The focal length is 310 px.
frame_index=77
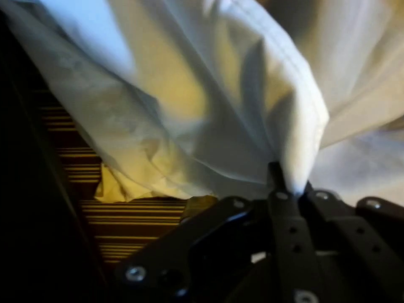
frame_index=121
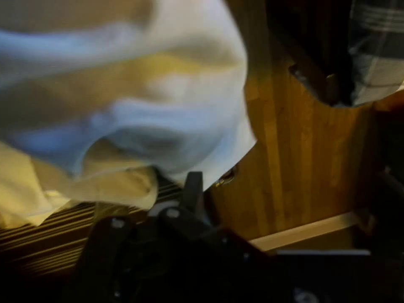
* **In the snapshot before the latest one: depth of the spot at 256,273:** 86 mm
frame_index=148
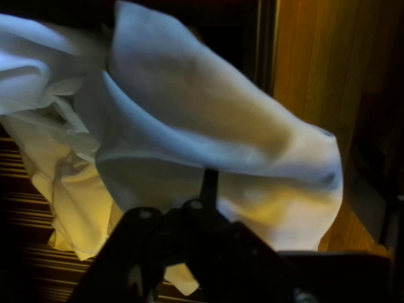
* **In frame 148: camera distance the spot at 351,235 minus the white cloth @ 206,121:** 1222 mm
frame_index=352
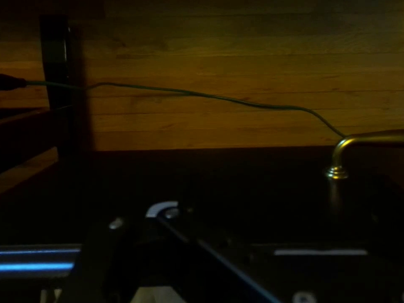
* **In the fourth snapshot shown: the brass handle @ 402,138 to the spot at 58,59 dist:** 986 mm
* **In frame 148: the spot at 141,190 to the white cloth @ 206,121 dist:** 54 mm
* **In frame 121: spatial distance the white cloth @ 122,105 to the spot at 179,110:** 29 mm
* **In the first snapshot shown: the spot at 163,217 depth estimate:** 511 mm
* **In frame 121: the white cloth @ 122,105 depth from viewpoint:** 155 mm
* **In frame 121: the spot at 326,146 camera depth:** 1739 mm
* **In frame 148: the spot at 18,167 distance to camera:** 436 mm
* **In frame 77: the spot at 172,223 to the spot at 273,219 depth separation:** 414 mm
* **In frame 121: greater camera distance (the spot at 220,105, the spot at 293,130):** The spot at 293,130
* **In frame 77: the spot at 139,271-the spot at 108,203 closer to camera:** The spot at 139,271
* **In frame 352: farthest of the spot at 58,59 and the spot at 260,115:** The spot at 260,115
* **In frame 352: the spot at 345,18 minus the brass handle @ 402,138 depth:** 803 mm
